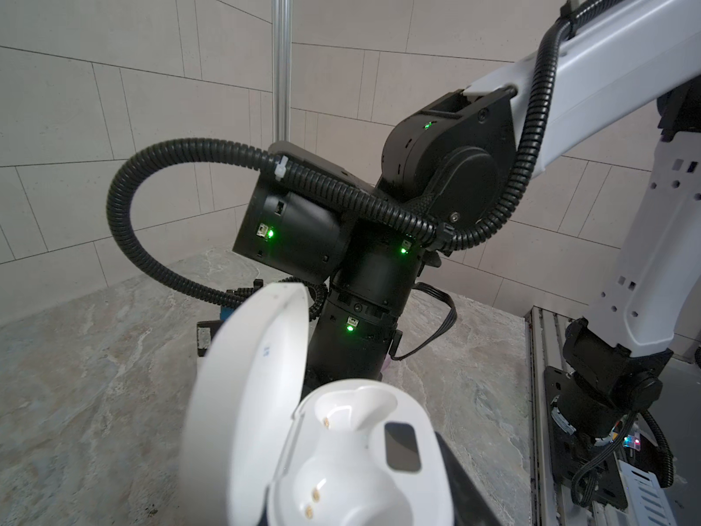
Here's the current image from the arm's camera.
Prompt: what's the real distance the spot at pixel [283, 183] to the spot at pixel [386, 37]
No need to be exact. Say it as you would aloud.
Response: Twenty-five inches.

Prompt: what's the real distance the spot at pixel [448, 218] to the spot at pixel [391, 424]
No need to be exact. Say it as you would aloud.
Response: Five inches.

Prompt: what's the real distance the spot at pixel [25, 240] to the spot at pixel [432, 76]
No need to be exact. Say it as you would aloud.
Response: Thirty inches.

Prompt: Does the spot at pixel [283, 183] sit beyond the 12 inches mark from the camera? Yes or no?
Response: No.

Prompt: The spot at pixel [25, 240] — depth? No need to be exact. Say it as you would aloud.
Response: Eighteen inches.

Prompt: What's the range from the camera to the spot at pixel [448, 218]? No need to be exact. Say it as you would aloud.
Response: Seven inches.

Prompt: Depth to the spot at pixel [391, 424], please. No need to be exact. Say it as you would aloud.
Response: Three inches.

